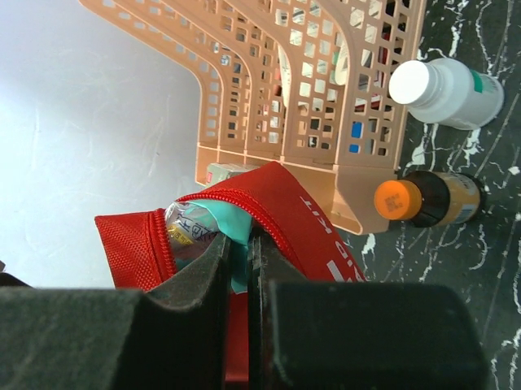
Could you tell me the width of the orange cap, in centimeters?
Looks like 3.1 centimetres.
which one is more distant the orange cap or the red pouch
Looks like the orange cap.
